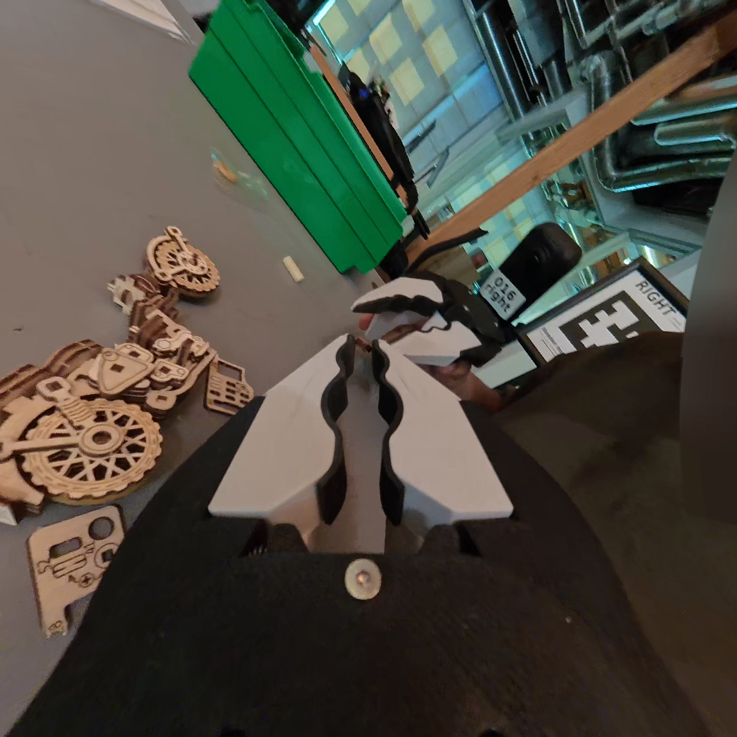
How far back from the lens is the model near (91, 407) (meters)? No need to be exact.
~0.10 meters.
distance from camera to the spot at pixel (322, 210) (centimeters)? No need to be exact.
~38 centimeters.
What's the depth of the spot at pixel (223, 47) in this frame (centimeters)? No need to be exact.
~31 centimeters.
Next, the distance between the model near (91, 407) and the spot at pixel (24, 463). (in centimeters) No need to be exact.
~2 centimeters.
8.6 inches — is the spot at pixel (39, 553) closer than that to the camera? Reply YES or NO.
YES.
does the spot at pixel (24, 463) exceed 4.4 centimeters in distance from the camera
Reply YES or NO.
YES.
